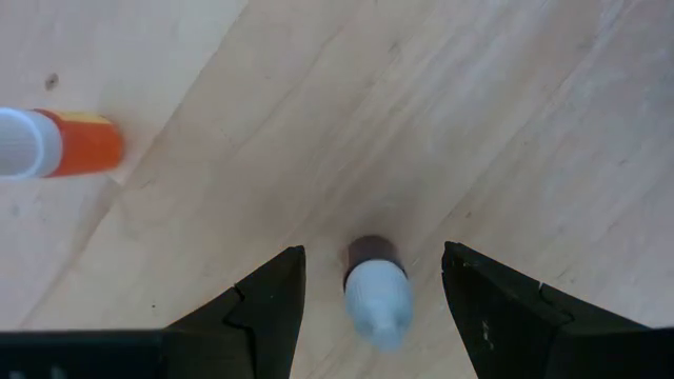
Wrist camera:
Prompt: With the camera's rightward direction counted as positive, is the sideways correction the gripper needs to line up with the orange bottle @ (63, 146) negative or positive?
Response: negative

Prompt: From the viewpoint of someone facing the lens, which side is the orange bottle @ (63, 146) on when compared to the small food coloring bottle @ (376, 290), right or left?
Response: right

